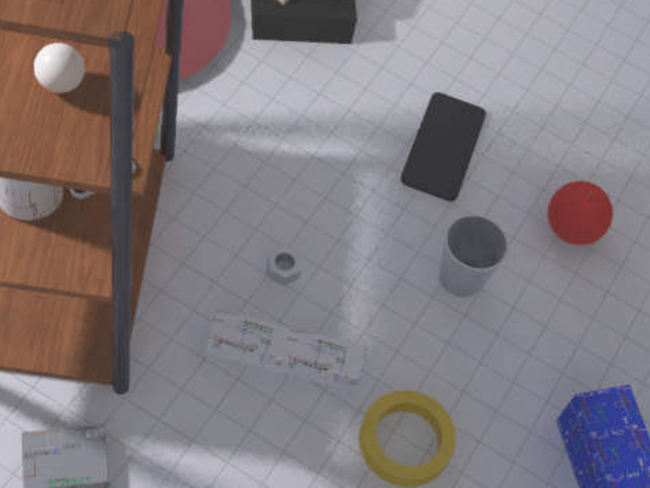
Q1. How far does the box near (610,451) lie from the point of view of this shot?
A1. 1.39 meters

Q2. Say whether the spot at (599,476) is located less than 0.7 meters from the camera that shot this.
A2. No

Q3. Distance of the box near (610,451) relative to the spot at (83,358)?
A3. 0.60 meters

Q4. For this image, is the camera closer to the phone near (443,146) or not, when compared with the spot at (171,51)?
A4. No

